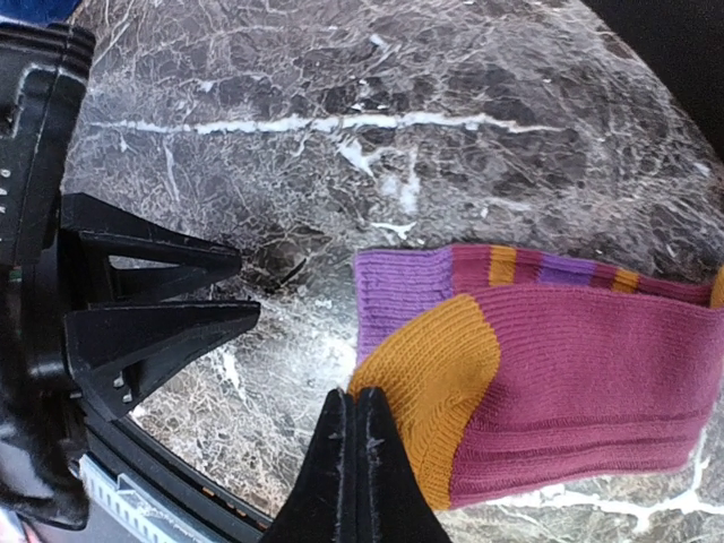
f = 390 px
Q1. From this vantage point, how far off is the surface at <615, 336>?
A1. 113 millimeters

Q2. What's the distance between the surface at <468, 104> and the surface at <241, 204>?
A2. 114 millimeters

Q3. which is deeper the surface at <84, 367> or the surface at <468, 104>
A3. the surface at <468, 104>

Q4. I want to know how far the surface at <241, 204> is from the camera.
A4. 181 millimeters

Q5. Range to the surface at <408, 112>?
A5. 153 millimeters

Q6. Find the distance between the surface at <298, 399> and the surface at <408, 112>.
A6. 142 millimeters

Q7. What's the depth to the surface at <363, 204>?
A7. 163 millimeters

